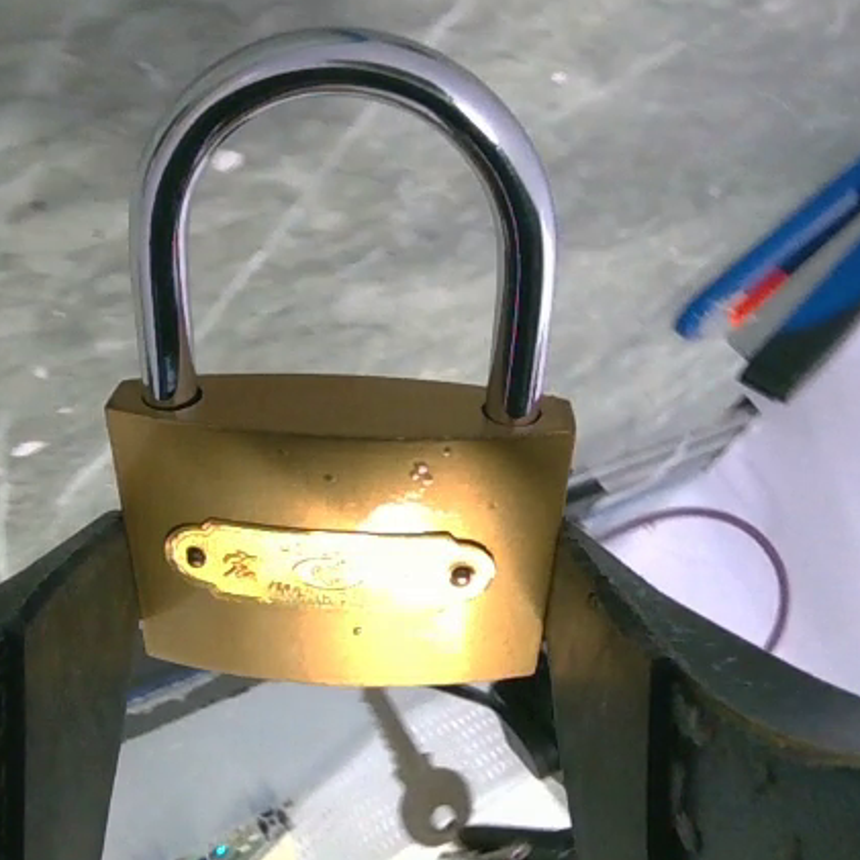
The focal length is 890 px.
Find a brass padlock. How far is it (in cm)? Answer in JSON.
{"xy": [342, 501], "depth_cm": 12.4}
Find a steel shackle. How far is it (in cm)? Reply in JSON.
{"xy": [307, 62], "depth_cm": 9.6}
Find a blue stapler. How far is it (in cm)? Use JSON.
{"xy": [787, 301], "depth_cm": 40.8}
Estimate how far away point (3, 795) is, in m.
0.086
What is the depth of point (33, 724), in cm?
9.4
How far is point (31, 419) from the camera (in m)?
0.224
